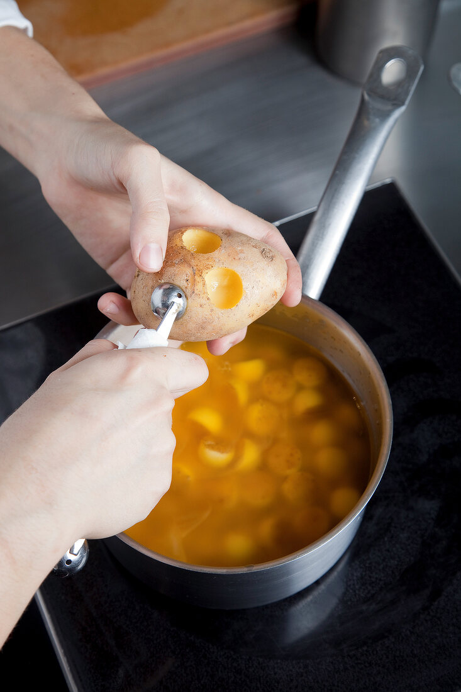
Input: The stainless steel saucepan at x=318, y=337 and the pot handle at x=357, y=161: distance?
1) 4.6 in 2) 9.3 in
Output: 1)
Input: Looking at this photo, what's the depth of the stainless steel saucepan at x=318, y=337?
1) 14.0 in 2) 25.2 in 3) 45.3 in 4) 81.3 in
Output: 2)
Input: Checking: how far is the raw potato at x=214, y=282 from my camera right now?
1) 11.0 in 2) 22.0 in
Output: 2)
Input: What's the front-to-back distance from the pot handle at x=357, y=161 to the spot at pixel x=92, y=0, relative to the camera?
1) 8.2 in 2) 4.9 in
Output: 1)
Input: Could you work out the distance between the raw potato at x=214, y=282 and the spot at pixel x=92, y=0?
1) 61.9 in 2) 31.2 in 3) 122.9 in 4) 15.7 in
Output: 4)
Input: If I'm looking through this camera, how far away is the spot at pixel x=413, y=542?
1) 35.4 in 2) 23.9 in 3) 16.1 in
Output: 2)
